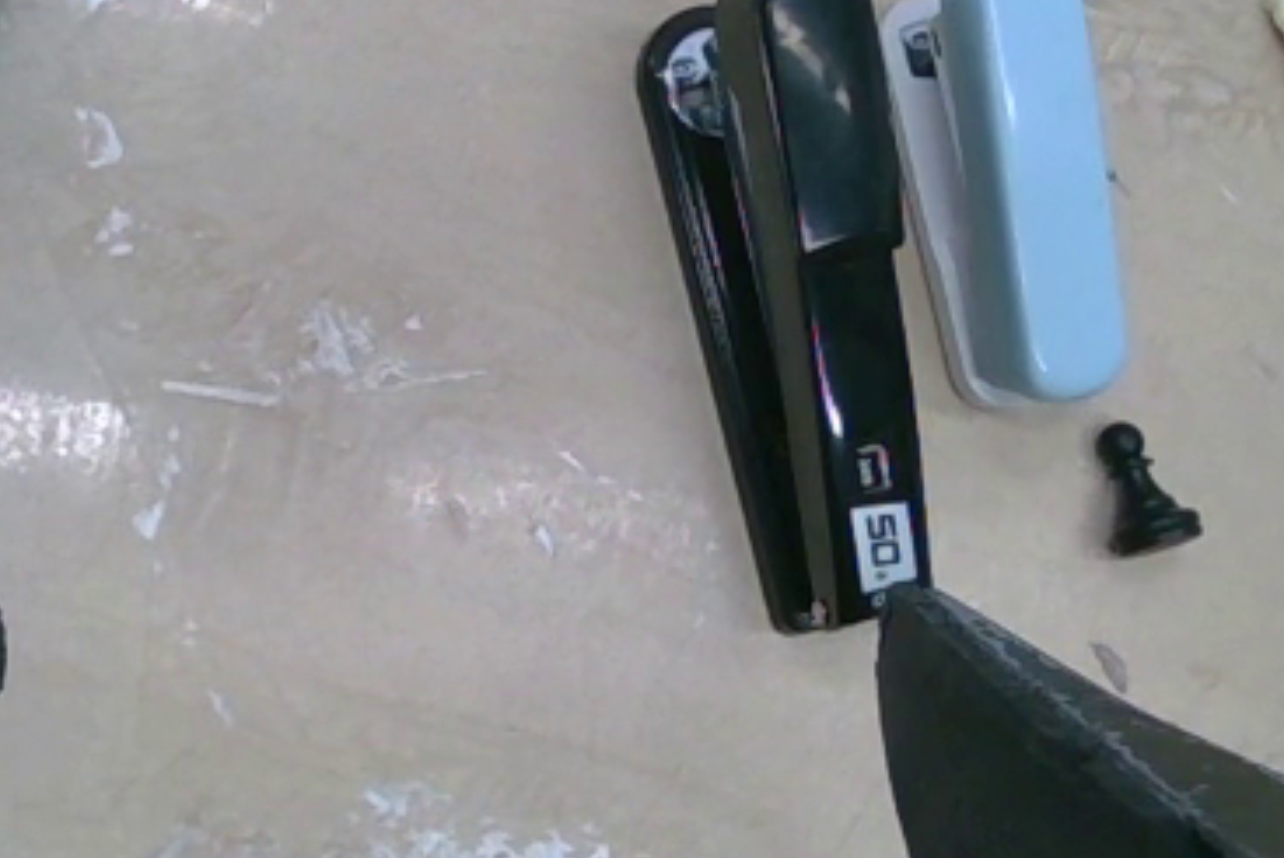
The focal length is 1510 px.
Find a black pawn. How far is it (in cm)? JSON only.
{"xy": [1149, 520], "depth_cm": 36.4}
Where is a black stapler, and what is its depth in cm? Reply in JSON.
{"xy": [760, 64], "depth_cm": 30.7}
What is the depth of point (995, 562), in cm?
37.1
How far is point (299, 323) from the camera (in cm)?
34.8
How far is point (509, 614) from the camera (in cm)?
34.7
